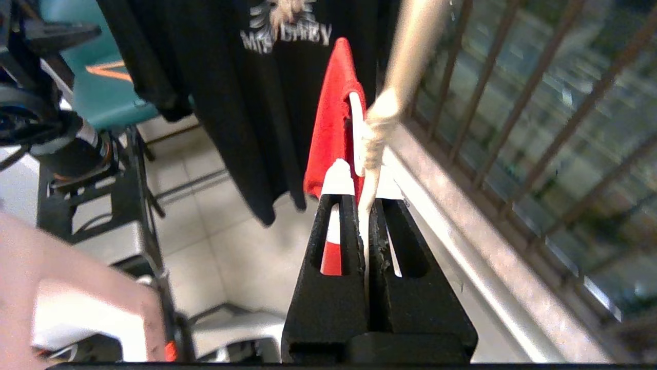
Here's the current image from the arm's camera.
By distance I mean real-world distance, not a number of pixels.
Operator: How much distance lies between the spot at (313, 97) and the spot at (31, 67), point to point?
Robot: ~43.4 cm
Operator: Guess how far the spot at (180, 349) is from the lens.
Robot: ~44.8 cm
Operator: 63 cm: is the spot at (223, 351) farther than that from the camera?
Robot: yes
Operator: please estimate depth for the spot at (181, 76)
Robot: ~58.7 cm
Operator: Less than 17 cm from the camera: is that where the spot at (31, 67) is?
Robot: no
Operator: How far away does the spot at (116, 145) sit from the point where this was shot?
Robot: ~55.4 cm
